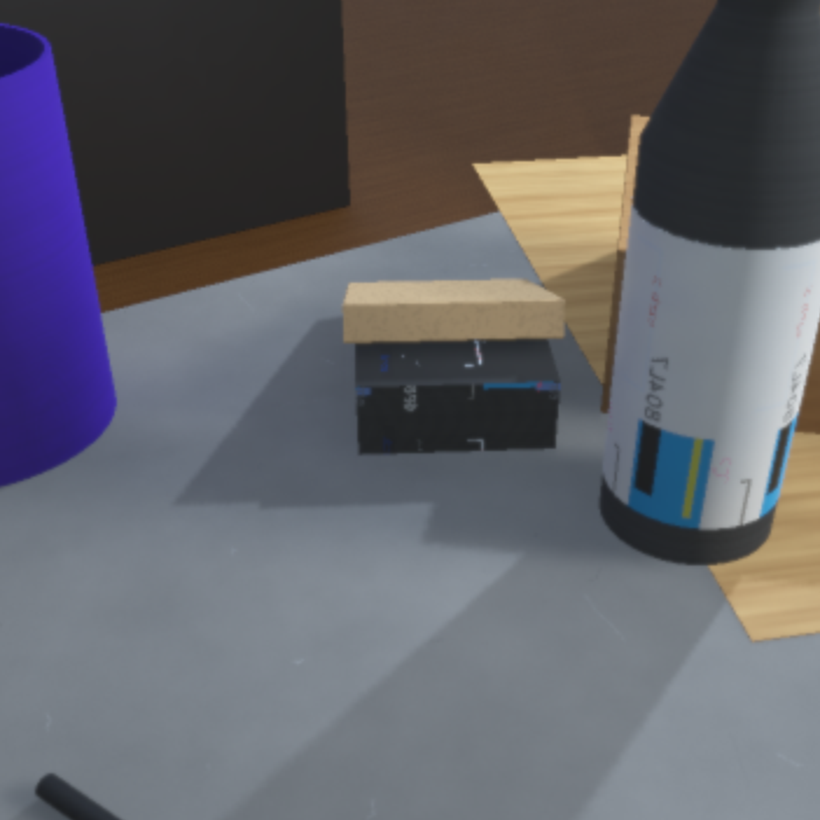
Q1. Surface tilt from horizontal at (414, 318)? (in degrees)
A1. 69°

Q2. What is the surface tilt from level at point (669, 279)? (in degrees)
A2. 90°

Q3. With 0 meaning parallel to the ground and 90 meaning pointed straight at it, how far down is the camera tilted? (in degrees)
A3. 32°

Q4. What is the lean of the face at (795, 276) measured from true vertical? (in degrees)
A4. 0°

